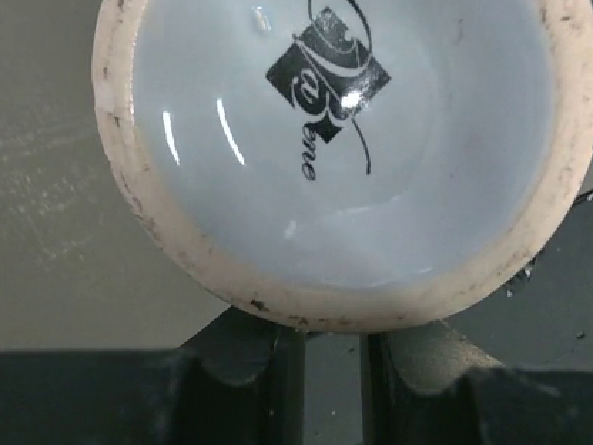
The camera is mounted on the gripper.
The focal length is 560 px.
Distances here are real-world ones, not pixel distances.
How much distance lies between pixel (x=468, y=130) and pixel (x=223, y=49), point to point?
Just about 3.4 centimeters.
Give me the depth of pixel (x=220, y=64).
It's about 7.4 centimeters away.
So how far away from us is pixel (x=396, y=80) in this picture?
The camera is 7.2 centimeters from pixel (x=396, y=80).
